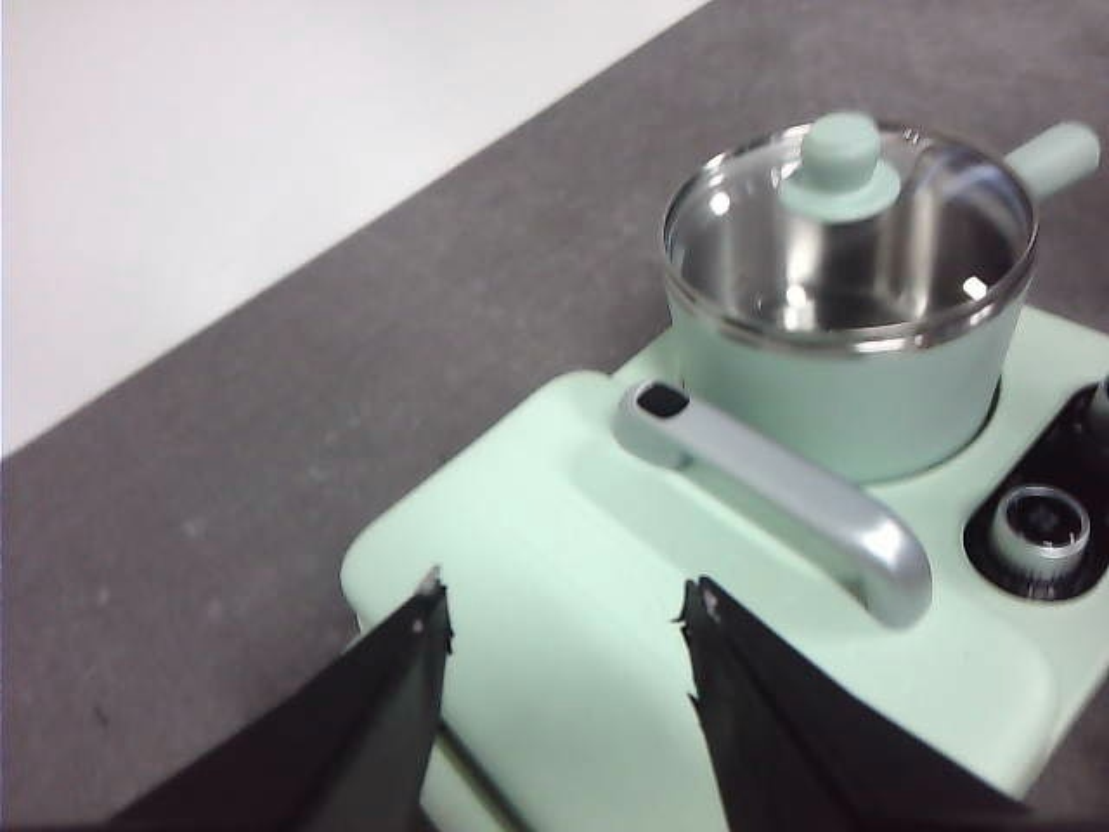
- What is the distance between the camera and the lid at pixel (806, 212)?
(A) 332 mm (B) 161 mm
- (A)
- How long is the lid at pixel (806, 212) please?
(A) 301 mm (B) 152 mm
- (B)
- Find the distance between the pot at pixel (856, 333) and the lid at pixel (806, 212).
(A) 63 mm (B) 97 mm
- (A)
